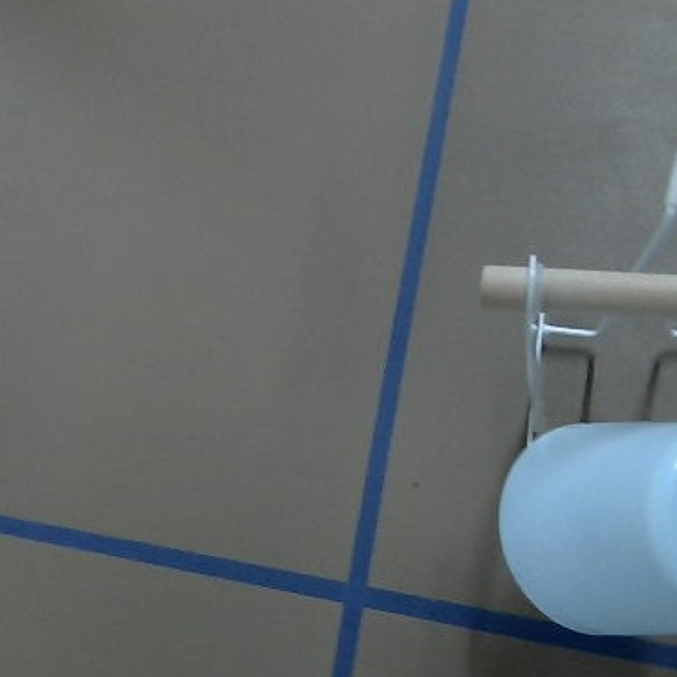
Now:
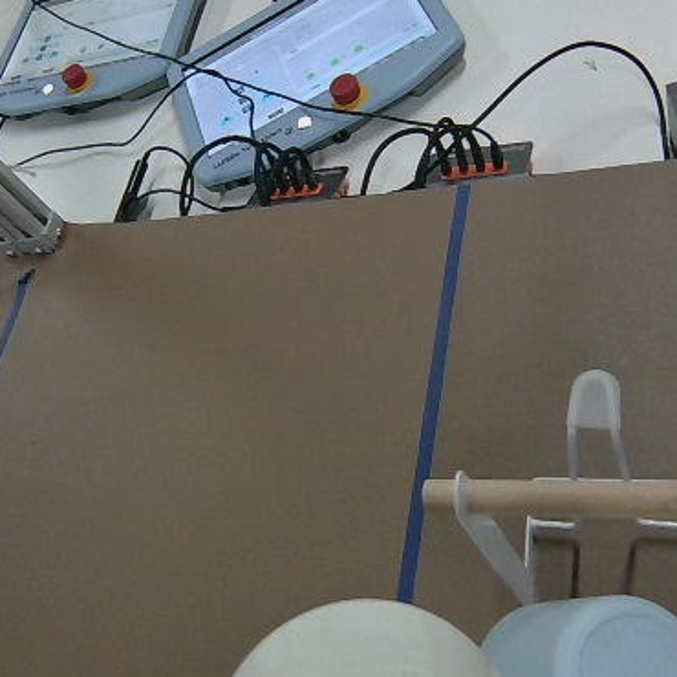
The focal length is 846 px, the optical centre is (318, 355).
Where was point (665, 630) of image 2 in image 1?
out of view
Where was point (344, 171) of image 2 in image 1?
out of view
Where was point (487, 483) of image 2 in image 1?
[567, 274]
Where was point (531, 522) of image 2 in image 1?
[543, 327]
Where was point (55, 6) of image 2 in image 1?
out of view
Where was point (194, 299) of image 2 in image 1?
[130, 35]
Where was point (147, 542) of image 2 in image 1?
[76, 330]
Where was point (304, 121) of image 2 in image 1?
out of view
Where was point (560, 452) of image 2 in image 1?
[581, 248]
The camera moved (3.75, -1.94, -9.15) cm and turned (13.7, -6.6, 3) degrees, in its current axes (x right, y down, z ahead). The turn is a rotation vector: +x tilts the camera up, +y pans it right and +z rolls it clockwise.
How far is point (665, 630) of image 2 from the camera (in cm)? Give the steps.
Match in image 1: out of view, so can't triangulate
Estimated depth ≈ 30.0 cm
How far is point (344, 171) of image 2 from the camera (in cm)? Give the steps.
Match in image 1: out of view, so can't triangulate
Estimated depth ≈ 80.5 cm
